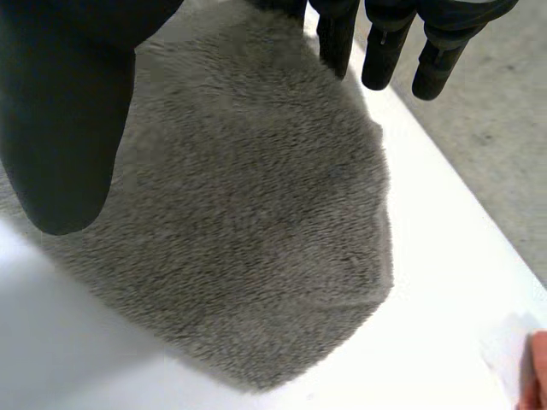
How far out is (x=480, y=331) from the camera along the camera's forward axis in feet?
1.093

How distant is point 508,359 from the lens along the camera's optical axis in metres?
0.337

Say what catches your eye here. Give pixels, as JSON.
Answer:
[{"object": "towel", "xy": [249, 222]}]

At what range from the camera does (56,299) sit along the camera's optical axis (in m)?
0.135

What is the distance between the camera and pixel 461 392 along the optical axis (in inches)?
10.20

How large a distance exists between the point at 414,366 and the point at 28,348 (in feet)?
0.779

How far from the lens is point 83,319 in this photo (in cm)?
13.7

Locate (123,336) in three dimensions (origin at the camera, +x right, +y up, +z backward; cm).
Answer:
(-6.2, -5.7, -14.2)

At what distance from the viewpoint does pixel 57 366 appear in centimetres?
12.4

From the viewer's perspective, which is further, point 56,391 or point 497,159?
point 497,159

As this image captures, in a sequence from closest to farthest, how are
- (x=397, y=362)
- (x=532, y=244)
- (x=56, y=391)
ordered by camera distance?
(x=56, y=391)
(x=397, y=362)
(x=532, y=244)

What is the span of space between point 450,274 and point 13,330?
377 millimetres

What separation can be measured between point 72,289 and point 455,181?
0.620 metres

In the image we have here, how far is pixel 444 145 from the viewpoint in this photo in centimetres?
65.2

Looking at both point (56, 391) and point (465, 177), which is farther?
point (465, 177)

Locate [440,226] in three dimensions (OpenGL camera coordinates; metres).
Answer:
(0.213, -0.031, -0.421)

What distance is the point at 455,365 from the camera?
274 mm

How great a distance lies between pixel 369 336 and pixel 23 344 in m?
0.196
